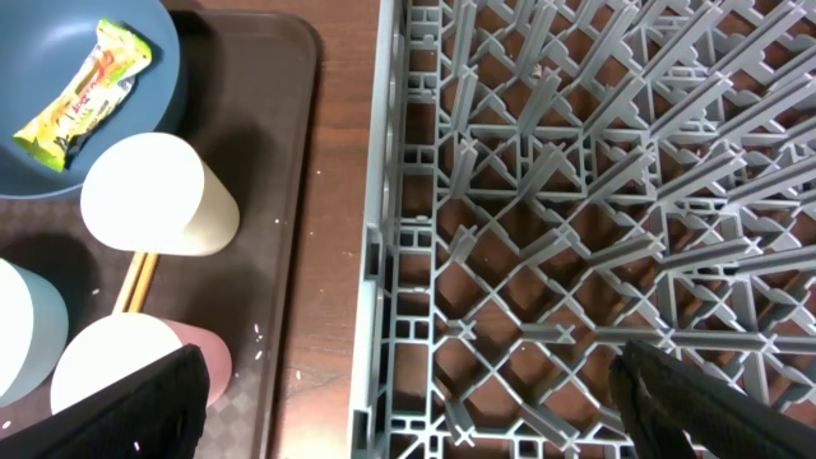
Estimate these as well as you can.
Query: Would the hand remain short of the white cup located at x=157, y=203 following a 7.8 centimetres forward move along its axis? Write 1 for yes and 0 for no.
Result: 1
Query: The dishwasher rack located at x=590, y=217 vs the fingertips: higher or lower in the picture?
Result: higher
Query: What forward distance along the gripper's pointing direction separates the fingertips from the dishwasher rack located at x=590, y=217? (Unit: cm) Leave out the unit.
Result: 22.7
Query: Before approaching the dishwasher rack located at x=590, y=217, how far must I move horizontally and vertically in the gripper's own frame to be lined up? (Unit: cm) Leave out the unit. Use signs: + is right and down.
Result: 14.5, 5.6
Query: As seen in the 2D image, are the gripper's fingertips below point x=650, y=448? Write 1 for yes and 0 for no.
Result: 0
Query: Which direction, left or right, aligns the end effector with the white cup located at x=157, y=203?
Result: left
